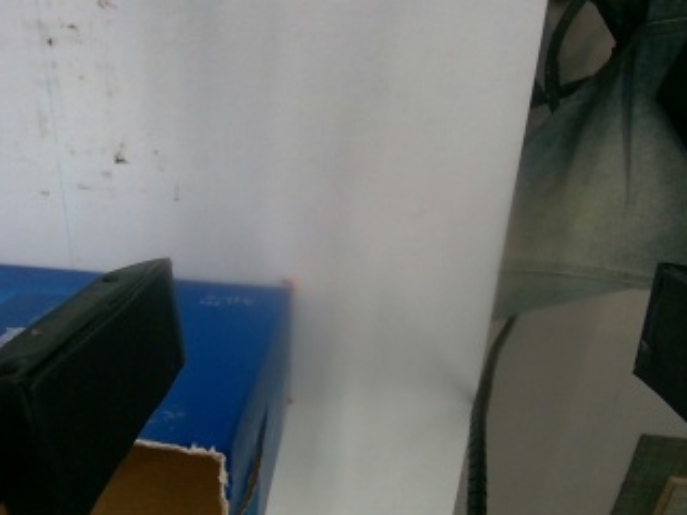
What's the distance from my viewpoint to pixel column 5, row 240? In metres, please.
0.328

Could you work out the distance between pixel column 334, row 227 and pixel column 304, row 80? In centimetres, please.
9.4

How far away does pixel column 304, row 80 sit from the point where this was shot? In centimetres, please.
28.7

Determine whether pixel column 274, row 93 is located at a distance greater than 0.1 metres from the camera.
yes

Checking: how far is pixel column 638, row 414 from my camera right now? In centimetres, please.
107.6

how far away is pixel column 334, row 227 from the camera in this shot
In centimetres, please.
31.5

